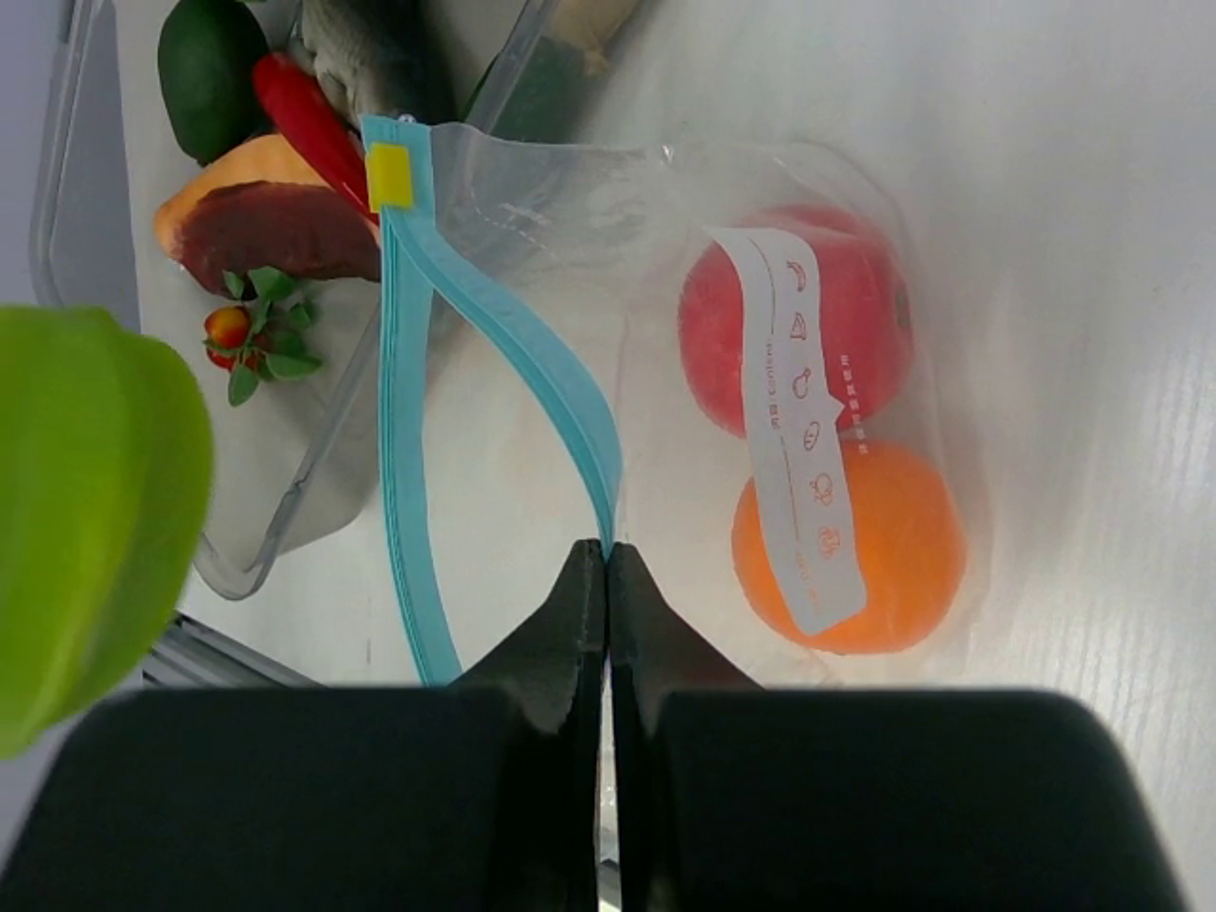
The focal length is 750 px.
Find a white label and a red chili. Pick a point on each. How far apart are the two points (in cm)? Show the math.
White label: pixel (791, 413), depth ≈ 22.3 cm
Red chili: pixel (289, 94), depth ≈ 38.2 cm
Gap in the image plane ≈ 28.4 cm
Depth gap = 38.2 − 22.3 = 15.9 cm
Distance = √(gap in the image plane² + depth gap²) = √(28.4² + 15.9²) = 32.5 cm
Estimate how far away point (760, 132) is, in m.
0.295
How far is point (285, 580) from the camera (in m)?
0.535
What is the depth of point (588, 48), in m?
0.313
